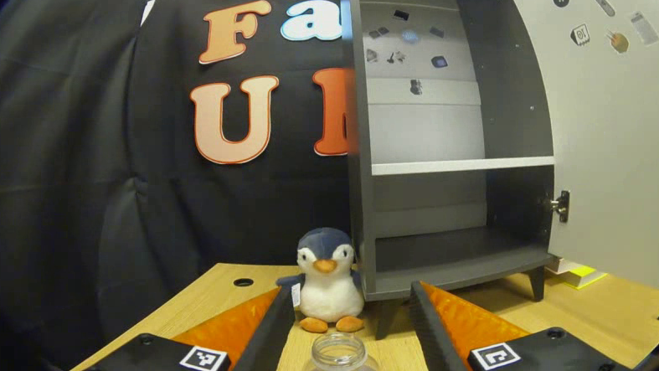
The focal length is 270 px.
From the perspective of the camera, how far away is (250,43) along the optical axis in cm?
82.5

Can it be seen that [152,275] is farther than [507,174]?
Yes

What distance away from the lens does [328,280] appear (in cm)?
45.5

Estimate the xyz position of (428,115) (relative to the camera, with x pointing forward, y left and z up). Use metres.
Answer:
(0.627, -0.251, 0.202)

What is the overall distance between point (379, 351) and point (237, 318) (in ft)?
1.301

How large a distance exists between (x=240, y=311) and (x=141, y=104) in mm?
1048

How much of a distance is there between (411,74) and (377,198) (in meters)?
0.379

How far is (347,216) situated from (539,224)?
21.88 inches

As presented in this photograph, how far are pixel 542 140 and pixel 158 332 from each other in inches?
35.14

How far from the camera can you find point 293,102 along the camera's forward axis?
816 mm

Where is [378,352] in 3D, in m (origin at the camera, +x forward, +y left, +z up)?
(0.381, -0.080, -0.335)

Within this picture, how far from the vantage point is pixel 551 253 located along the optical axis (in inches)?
13.96

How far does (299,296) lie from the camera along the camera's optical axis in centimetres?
46.7

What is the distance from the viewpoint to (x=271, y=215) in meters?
0.849

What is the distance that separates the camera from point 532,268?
358 mm

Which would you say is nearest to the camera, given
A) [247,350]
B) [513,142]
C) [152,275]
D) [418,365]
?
[247,350]

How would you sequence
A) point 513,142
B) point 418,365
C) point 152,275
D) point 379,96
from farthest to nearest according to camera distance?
1. point 152,275
2. point 379,96
3. point 513,142
4. point 418,365

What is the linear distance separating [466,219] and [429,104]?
1.174 ft

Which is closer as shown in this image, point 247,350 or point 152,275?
point 247,350

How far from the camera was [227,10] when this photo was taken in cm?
82.5

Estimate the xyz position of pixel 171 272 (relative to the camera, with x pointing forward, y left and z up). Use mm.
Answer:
(842, 603, -382)

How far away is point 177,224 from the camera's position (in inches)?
34.19

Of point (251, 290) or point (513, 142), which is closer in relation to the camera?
point (513, 142)
